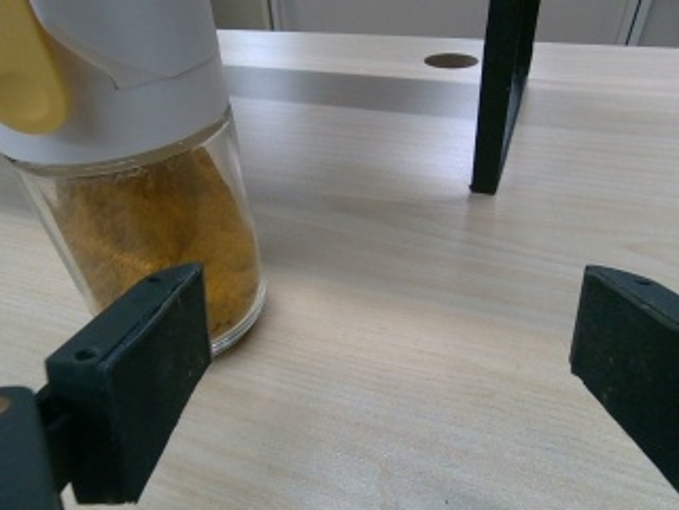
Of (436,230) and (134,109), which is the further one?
(436,230)

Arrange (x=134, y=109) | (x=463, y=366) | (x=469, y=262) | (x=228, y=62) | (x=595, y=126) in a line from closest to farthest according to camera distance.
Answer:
(x=134, y=109) < (x=463, y=366) < (x=469, y=262) < (x=595, y=126) < (x=228, y=62)

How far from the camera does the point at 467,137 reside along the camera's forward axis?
0.273 meters

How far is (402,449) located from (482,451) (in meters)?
0.022

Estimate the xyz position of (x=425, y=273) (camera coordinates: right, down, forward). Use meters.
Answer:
(0.034, 0.007, 0.182)

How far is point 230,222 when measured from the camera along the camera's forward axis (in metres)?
0.128

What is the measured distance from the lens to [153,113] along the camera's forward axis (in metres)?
0.099

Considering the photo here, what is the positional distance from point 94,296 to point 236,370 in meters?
0.053

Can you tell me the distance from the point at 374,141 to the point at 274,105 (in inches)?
3.67

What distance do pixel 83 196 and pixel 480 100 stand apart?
156mm

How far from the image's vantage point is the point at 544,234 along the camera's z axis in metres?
0.197

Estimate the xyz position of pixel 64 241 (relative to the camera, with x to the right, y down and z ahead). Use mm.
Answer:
(-67, -3, 113)

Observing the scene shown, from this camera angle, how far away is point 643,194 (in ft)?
0.711

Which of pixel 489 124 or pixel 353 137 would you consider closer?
pixel 489 124

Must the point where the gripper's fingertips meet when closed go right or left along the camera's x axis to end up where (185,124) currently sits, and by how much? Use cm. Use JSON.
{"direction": "left", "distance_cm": 4.6}

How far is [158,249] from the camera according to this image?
0.117m

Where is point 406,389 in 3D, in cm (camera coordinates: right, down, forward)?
(2.1, 4.1, 14.1)

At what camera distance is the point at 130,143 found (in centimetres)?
9.9

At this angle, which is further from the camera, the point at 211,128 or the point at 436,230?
the point at 436,230

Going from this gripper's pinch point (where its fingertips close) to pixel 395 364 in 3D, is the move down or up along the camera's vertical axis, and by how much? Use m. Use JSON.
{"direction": "down", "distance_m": 0.029}

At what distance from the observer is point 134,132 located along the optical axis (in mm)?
99

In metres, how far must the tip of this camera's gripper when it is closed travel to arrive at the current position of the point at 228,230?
0.047

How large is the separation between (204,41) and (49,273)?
14.2cm

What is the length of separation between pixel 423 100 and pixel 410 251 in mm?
169

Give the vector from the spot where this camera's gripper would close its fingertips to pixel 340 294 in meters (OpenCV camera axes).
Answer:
(-0.010, 0.008, 0.063)

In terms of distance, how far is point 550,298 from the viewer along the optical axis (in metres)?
0.167

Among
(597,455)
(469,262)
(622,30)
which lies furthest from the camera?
(622,30)
